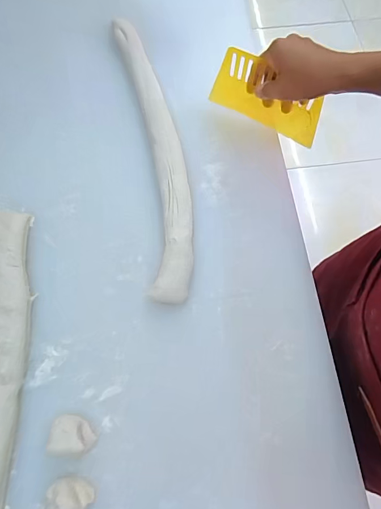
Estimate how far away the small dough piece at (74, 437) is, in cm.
35.5
